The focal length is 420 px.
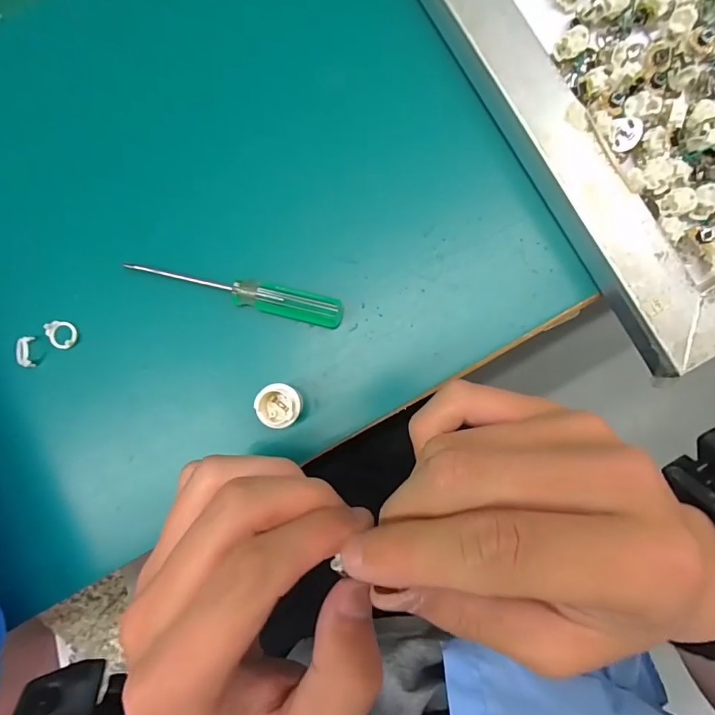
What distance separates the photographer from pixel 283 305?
0.716 feet

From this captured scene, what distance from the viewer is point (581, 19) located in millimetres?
222

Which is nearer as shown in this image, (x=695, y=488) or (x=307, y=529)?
(x=307, y=529)

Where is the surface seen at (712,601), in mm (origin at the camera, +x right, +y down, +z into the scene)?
(131, 90, 157)

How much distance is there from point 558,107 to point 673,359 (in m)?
0.134

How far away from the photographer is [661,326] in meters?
0.201

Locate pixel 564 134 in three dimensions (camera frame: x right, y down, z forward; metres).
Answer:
(0.101, -0.109, 0.208)

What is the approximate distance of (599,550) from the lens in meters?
0.103

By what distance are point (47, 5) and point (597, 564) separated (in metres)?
0.370

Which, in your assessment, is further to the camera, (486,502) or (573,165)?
(573,165)

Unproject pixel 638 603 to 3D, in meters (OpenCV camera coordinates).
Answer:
(0.069, 0.060, 0.104)

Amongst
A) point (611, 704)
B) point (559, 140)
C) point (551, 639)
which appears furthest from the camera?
point (611, 704)

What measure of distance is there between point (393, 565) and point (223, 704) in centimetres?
6.8

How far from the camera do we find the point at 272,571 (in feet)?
0.402

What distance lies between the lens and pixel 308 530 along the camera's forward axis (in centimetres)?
13.2

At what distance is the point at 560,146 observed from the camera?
8.18 inches

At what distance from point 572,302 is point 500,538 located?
161 mm

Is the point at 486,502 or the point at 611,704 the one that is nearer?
the point at 486,502

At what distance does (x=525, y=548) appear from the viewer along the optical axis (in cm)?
10.2

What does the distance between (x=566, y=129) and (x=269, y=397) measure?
0.198 metres

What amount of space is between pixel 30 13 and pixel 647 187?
348mm

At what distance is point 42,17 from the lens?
243 mm

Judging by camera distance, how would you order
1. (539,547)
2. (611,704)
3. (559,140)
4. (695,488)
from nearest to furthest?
(539,547), (695,488), (559,140), (611,704)
